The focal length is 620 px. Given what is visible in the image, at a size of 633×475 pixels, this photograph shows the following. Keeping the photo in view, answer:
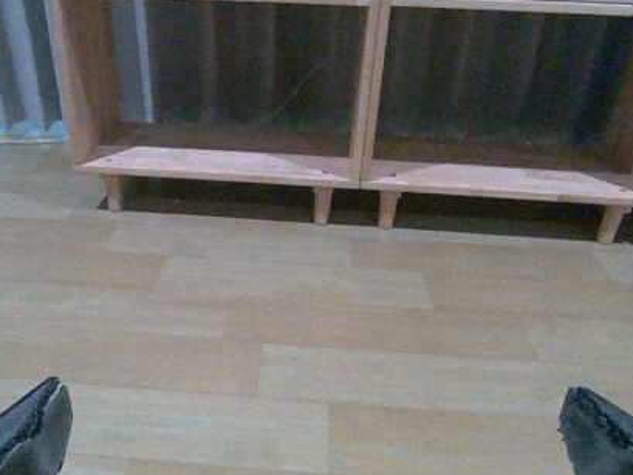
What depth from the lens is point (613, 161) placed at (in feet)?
4.705

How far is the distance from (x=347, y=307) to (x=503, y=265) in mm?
352

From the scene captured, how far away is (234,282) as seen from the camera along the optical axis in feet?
3.577

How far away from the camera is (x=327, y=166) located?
132.4 cm

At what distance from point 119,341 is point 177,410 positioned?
7.07 inches

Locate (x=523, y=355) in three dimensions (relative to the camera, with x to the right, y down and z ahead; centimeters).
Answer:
(31.9, 18.2, 97.4)

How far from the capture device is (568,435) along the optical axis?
0.335ft

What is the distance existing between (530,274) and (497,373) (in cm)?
31.8

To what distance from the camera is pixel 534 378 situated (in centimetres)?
92.8

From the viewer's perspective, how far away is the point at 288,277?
1120 mm

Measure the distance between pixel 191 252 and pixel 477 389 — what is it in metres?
0.576

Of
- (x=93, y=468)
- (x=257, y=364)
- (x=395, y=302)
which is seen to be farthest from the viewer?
(x=395, y=302)

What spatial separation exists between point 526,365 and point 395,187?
18.40 inches

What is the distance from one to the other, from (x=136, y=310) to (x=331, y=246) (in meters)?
0.415

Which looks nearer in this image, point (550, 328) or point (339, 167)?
point (550, 328)

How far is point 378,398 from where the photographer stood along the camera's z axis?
862 mm

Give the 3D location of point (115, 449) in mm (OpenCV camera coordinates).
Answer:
(-250, 264, 736)

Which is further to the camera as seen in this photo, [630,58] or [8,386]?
[630,58]

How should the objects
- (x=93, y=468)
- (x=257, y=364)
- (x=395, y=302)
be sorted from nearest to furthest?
1. (x=93, y=468)
2. (x=257, y=364)
3. (x=395, y=302)

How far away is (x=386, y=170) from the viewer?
132.9 cm

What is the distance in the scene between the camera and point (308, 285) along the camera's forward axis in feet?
3.622

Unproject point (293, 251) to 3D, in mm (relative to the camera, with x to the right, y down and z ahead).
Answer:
(-46, 28, 1209)

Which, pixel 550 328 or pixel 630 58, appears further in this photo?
pixel 630 58
